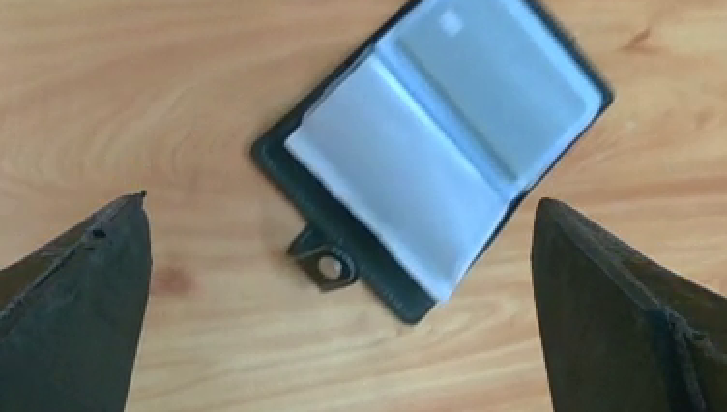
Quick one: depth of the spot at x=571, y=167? The range from the camera to the spot at x=571, y=167 is 0.408 m.
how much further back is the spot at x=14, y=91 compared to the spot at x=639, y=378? The depth gap between the spot at x=639, y=378 and the farther spot at x=14, y=91 is 0.223 m.
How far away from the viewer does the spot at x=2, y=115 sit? The spot at x=2, y=115 lies at roughly 0.319 m from the camera.
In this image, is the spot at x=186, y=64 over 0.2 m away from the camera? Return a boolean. true
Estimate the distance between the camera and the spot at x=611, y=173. The spot at x=611, y=173 is at a depth of 0.415 m.
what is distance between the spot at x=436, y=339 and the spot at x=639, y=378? The spot at x=639, y=378 lies at a distance from the spot at x=436, y=339 of about 0.282 m.
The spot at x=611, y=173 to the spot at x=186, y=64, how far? distance from the spot at x=611, y=173 to the spot at x=186, y=64 is roughly 0.213 m
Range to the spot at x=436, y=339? The spot at x=436, y=339 has a depth from the camera of 0.377 m.
